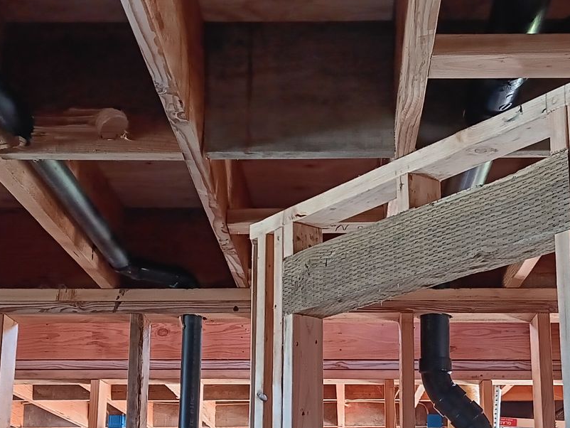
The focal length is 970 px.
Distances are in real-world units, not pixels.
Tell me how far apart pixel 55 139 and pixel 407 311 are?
1552 mm

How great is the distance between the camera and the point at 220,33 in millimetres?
2225

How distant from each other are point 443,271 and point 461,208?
11cm

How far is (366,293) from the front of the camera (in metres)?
1.78

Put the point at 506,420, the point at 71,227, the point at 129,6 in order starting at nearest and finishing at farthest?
1. the point at 129,6
2. the point at 71,227
3. the point at 506,420

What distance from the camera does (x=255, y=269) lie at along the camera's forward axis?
213 cm

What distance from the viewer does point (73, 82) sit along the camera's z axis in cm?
221

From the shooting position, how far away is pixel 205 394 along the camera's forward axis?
18.4 ft

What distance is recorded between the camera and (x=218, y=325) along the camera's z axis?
4.01 meters

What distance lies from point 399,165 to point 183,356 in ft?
6.04

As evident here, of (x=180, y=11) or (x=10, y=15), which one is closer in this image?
(x=180, y=11)

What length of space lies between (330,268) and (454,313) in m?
1.54

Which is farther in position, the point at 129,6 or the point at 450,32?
the point at 450,32

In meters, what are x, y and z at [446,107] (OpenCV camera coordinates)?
(0.38, -0.25, 2.31)

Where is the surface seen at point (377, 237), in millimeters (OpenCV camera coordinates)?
(170, 44, 1771)

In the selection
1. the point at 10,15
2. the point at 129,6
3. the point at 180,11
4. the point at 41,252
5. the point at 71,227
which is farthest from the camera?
the point at 41,252

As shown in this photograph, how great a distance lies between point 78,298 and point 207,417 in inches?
107

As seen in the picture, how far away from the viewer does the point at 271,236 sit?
6.87ft

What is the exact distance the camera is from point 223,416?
6.13 m

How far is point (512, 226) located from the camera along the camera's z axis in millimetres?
1519

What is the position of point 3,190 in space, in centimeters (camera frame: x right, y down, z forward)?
(-90, -7, 318)

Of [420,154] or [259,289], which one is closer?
[420,154]

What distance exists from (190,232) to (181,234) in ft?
0.10
